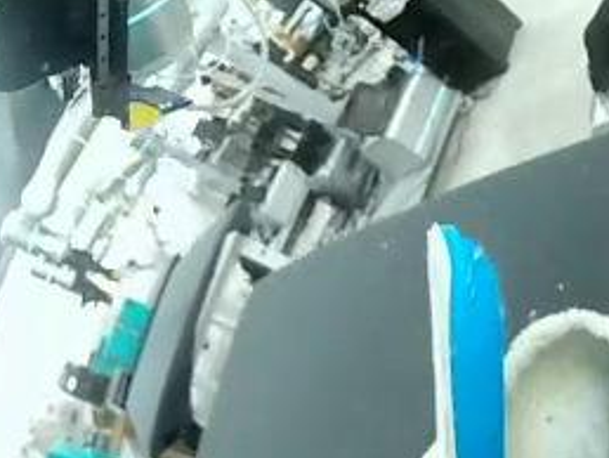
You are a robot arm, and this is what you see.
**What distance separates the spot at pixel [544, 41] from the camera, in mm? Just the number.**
1881

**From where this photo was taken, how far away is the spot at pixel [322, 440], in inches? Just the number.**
13.2

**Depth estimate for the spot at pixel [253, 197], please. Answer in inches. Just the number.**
136.3

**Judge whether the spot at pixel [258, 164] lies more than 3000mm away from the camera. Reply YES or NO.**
YES.

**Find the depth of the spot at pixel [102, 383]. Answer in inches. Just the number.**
167.1

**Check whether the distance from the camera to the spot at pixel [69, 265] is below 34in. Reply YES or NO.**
NO.

